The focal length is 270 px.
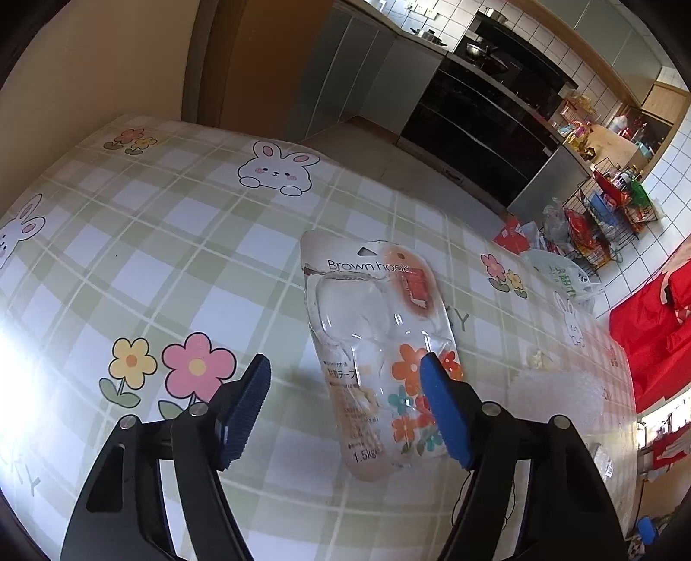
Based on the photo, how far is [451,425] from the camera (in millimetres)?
77

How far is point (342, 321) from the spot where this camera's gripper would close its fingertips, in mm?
41

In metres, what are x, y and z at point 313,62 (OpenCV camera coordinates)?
(-0.103, -0.773, 0.667)

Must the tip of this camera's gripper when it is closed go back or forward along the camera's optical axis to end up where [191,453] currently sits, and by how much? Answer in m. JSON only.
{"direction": "back", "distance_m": 0.075}

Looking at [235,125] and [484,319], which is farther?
[235,125]

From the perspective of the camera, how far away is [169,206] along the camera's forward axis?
169 mm

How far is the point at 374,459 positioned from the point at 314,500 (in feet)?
0.135

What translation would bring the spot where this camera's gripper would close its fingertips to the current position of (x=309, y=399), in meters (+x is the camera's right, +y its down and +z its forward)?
(-0.018, 0.026, 0.004)

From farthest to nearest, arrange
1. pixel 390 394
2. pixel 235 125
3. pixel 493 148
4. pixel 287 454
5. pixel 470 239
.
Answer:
1. pixel 493 148
2. pixel 235 125
3. pixel 470 239
4. pixel 390 394
5. pixel 287 454

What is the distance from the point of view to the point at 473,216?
4.812ft

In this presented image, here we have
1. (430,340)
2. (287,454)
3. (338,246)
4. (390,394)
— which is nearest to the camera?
(287,454)

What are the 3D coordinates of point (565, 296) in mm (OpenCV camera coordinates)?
(384, 16, 342)

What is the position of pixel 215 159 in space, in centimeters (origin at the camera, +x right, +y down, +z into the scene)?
(-12.6, -12.5, 21.7)

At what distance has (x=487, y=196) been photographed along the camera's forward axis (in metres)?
1.620

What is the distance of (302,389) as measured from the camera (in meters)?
0.136

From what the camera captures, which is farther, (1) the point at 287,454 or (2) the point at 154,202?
(2) the point at 154,202

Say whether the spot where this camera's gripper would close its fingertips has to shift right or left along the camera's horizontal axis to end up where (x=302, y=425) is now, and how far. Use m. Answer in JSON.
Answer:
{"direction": "left", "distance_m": 0.022}

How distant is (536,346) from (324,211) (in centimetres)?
26.6

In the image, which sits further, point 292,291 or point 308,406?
point 292,291

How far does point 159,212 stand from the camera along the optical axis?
0.534 feet

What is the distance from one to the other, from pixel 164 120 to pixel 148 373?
0.316 meters

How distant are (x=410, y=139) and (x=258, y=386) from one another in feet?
6.158

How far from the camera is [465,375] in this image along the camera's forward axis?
17.8 centimetres

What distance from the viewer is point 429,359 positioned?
4.23 inches

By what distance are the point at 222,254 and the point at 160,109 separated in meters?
0.386

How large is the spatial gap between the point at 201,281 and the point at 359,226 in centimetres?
13.8

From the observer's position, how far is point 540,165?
1.269 meters
